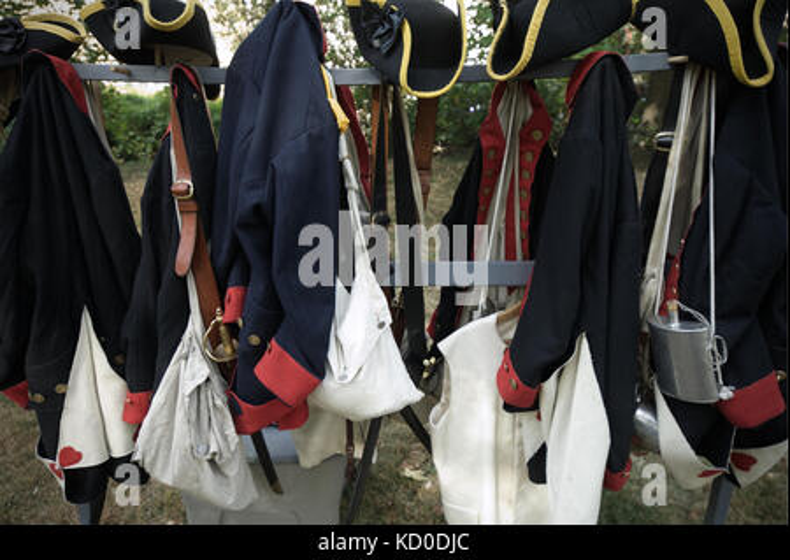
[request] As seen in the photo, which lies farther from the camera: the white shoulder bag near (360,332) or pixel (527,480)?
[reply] pixel (527,480)
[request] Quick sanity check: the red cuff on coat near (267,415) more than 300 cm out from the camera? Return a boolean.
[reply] false
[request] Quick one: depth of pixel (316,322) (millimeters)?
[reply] approx. 1145 mm
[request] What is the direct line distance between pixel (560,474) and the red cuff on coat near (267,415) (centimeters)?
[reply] approx. 63.5 cm
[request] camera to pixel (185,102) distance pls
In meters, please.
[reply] approx. 1.225 m
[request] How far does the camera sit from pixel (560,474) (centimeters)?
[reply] approx. 121.4 cm
